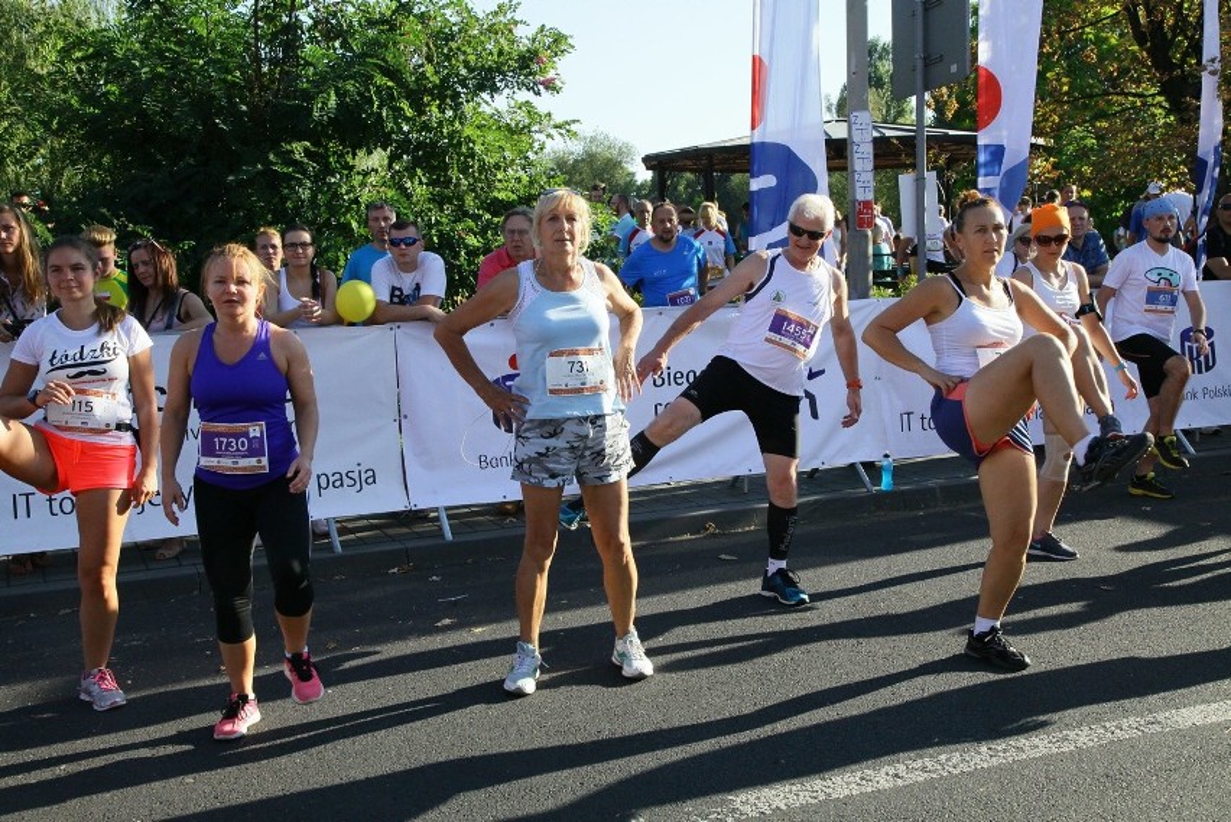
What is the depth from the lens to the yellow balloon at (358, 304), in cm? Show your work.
Opposite edges: (355, 279), (355, 323)
Physical size parallel to the image plane ~ 27.7 cm
Size in the image = 323 - 279 = 44 px
Focal length ~ 1280 px
Depth = focal length * physical size / size in the image = 1280 * 27.7 / 44 = 805.8 cm
